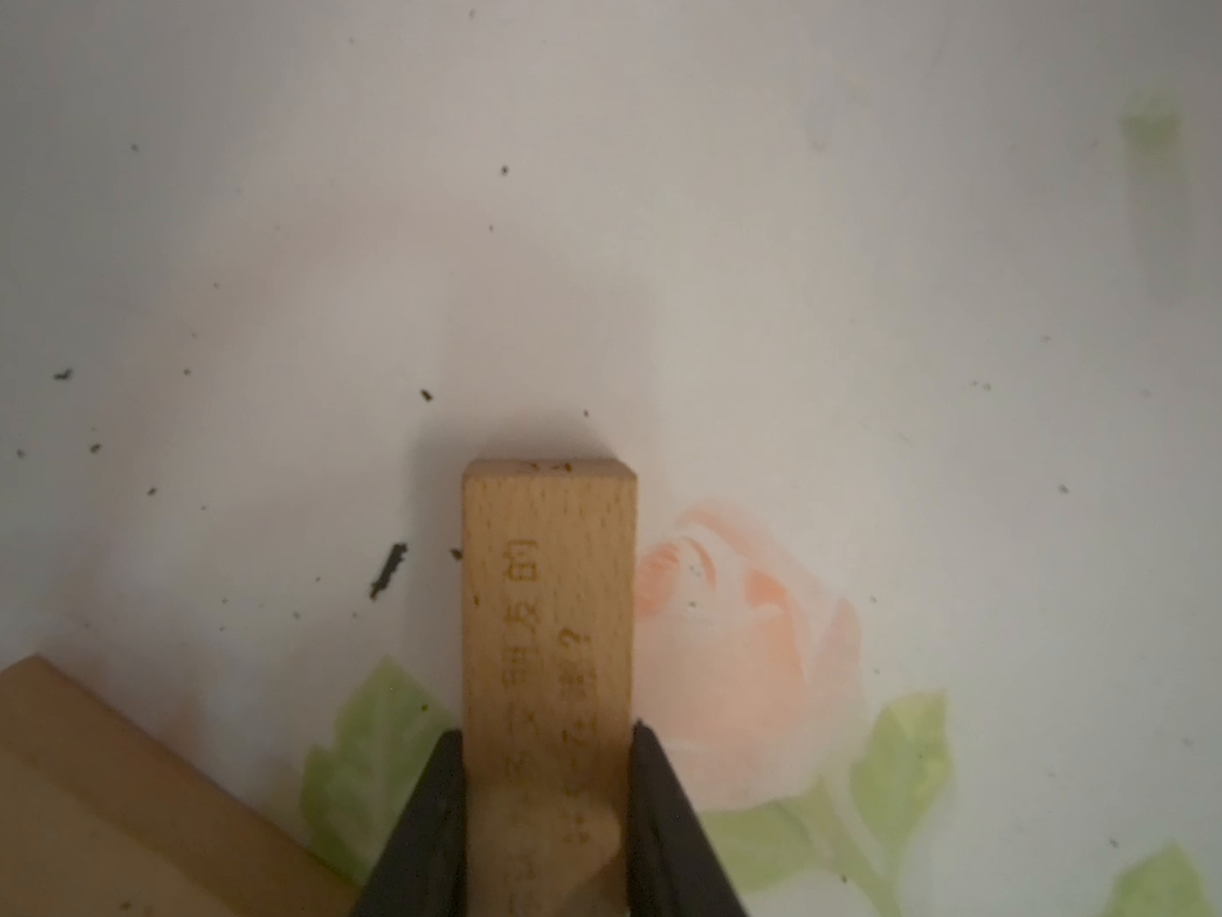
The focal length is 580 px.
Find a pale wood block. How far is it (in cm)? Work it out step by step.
Location: (549, 516)
Opposite edges: (463, 716), (630, 716)
Span in pixels = 630 − 463 = 167 px
Real span ≈ 2.4 cm
Distance = focal length × real span / span in pixels = 580 × 2.4 / 167 = 8.3 cm
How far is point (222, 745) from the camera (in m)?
0.097
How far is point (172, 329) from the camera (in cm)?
9.1
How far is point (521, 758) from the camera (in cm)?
8.3
